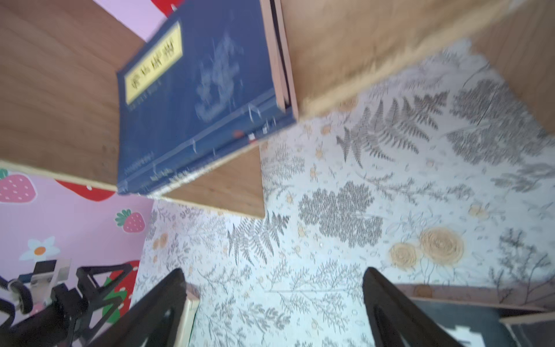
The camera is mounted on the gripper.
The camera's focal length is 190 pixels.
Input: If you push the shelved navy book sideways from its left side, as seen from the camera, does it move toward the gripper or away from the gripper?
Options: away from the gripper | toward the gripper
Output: toward the gripper
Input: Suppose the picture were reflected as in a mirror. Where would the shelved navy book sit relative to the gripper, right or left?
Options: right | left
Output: right
